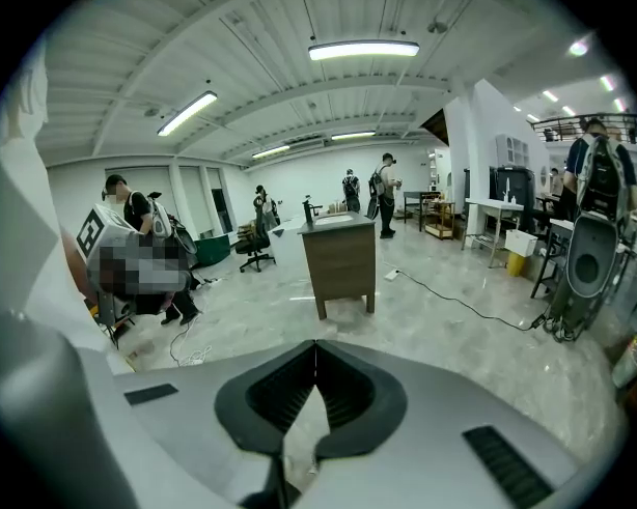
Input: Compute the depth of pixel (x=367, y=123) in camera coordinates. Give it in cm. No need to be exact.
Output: Its depth is about 315cm.
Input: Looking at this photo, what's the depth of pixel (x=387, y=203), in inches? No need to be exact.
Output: The depth is 105in.
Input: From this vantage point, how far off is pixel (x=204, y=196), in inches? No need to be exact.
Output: Approximately 146in.
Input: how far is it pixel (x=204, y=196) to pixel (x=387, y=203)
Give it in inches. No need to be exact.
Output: About 180in apart.
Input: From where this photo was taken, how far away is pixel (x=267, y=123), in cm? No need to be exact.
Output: The camera is 282cm from pixel (x=267, y=123).
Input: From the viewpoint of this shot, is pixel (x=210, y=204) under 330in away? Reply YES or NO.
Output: YES
